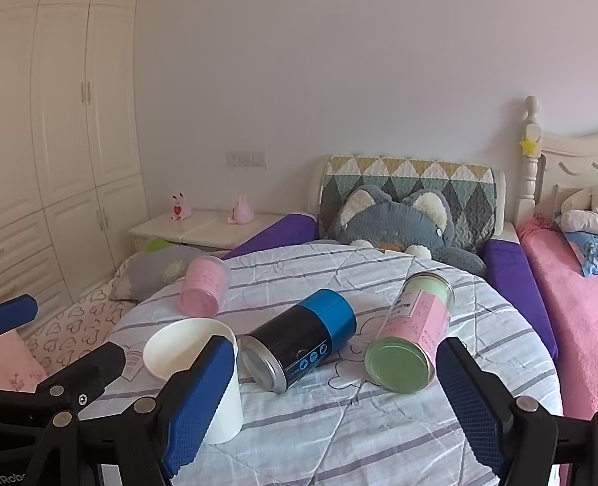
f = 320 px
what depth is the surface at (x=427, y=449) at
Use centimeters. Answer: 19.3 cm
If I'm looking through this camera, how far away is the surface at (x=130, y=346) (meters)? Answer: 0.342 m
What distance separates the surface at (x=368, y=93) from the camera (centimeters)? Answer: 118.7 cm
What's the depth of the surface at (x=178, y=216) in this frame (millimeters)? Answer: 1705 mm
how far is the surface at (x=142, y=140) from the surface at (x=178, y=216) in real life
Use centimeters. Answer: 69.7 cm
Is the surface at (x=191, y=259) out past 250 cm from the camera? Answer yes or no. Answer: No
